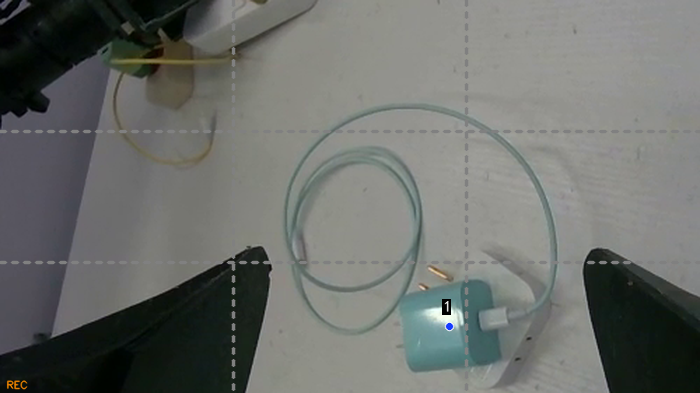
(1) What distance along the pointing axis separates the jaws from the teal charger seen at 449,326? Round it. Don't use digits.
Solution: Four centimetres
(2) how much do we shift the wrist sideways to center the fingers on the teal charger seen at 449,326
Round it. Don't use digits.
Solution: Right one centimetre
